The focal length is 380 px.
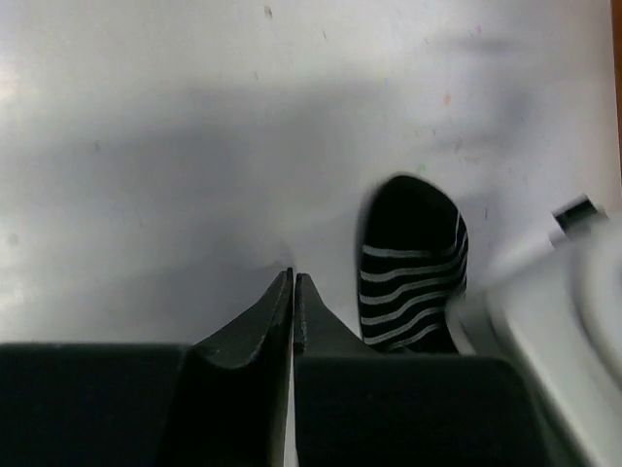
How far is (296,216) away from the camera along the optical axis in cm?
16.0

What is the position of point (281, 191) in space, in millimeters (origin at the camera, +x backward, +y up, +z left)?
(-153, 18, 11)

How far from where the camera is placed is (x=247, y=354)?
0.238ft

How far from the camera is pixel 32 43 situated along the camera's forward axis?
10.2 centimetres

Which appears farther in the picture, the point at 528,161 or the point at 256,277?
the point at 528,161

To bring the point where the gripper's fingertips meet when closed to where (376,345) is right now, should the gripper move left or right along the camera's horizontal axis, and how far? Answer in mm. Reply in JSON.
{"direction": "right", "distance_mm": 41}

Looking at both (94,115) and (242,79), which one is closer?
(94,115)

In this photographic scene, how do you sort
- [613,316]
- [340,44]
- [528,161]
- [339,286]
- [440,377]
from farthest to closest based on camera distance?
[528,161]
[339,286]
[340,44]
[613,316]
[440,377]

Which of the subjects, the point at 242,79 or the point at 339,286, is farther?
the point at 339,286

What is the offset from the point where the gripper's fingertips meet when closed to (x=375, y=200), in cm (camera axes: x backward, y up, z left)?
(-3.0, 3.4, -3.7)

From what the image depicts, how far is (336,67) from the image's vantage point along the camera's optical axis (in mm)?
156

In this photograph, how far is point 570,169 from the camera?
28.2cm

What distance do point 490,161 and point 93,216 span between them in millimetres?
209

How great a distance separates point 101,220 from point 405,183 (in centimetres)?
13.2

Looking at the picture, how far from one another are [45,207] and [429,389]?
0.397ft

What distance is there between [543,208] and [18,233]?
301 mm

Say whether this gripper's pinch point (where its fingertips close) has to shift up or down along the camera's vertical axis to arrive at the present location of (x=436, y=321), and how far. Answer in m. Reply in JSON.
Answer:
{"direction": "down", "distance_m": 0.031}

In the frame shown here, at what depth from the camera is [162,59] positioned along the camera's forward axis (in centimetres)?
12.0

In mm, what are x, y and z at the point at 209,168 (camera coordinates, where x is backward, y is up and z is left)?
(-136, 24, 36)

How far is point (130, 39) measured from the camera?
11.5 cm

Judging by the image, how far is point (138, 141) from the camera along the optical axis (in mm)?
122

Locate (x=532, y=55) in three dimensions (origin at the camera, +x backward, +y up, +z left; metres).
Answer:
(-0.227, 0.109, -0.134)

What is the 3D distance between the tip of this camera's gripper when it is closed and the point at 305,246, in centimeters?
2.1

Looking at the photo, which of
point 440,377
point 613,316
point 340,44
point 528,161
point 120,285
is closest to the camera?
point 440,377

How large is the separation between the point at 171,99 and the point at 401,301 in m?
0.14

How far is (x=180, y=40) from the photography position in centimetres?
12.2
